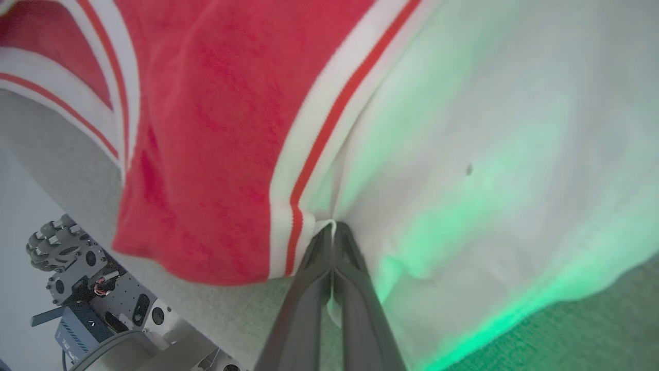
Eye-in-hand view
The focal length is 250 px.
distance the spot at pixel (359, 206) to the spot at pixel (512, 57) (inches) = 2.3
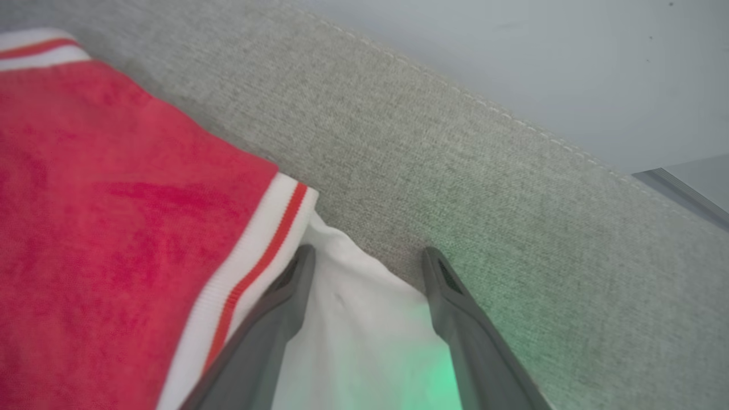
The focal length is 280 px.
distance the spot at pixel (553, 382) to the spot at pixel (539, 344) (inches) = 0.7
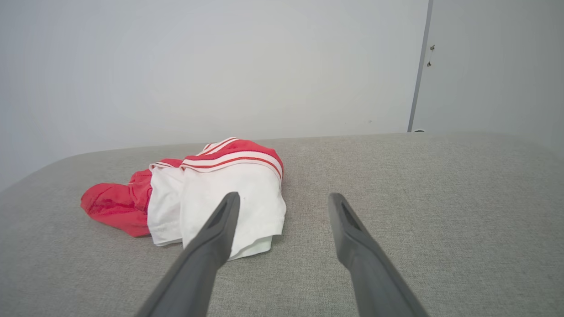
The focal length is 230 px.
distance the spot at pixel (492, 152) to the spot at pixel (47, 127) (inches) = 49.2
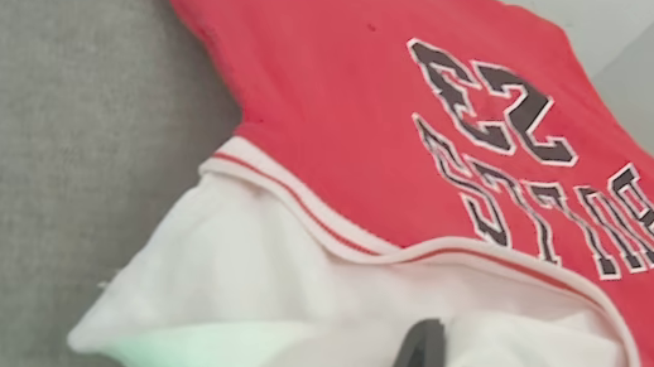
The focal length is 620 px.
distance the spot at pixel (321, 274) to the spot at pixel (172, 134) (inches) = 3.2
